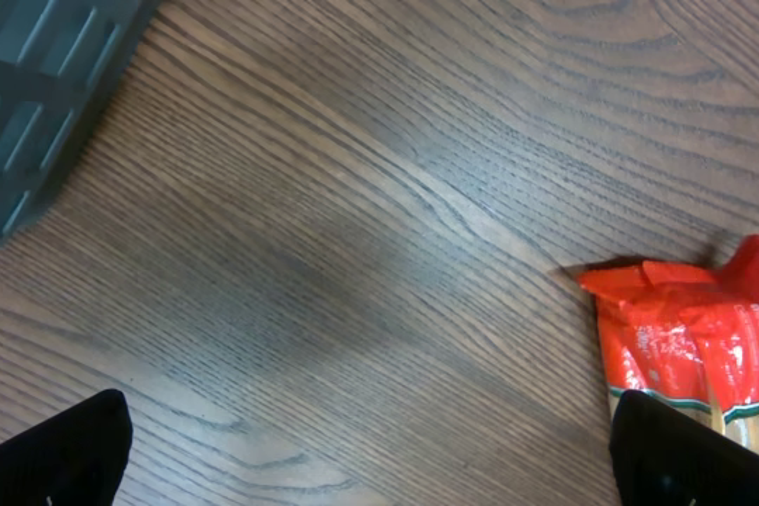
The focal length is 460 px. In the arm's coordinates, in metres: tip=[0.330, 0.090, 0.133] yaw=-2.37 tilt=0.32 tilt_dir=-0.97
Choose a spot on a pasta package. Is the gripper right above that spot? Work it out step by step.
Pasta package: pixel (686, 315)
Spot straight below the gripper: (347, 282)
Gap right in the picture ≈ 0.164 m
Gap up in the picture ≈ -0.011 m
Picture right, in the arm's axes = (cos(yaw), sin(yaw)) = (cos(-2.37), sin(-2.37)) = (-0.717, -0.697)
Picture up, in the arm's axes = (-sin(yaw), cos(yaw)) = (0.697, -0.717)
Move = gap right × picture right + gap up × picture up = 0.164 × (-0.717, -0.697) + (-0.011) × (0.697, -0.717) = (-0.125, -0.106) m
Target = tip + move = (0.330, 0.090) + (-0.125, -0.106) = (0.205, -0.016) m
Length of the move = √((-0.125)² + (-0.106)²) = 0.164 m
Lined up (within 0.02 m)? 0.164 ≥ 0.02, so no
